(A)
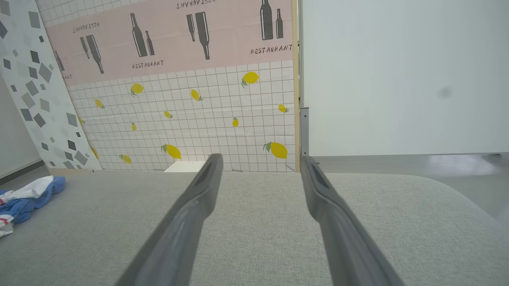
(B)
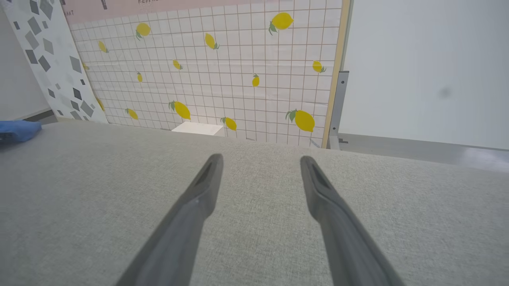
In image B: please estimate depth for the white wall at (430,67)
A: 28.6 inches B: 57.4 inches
A
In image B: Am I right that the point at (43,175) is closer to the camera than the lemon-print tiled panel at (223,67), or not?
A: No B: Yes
B
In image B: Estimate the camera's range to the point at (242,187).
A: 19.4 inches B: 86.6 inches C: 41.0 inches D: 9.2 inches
D
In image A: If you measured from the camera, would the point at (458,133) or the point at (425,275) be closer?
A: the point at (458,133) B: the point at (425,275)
B
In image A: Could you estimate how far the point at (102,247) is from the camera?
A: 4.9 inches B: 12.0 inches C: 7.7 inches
B
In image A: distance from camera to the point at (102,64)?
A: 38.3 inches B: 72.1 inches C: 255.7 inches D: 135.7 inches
A
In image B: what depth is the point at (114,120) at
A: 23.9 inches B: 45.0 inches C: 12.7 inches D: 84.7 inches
B
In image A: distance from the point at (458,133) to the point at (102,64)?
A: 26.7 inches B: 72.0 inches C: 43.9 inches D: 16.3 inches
B
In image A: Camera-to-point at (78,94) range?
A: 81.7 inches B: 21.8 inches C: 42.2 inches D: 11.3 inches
C
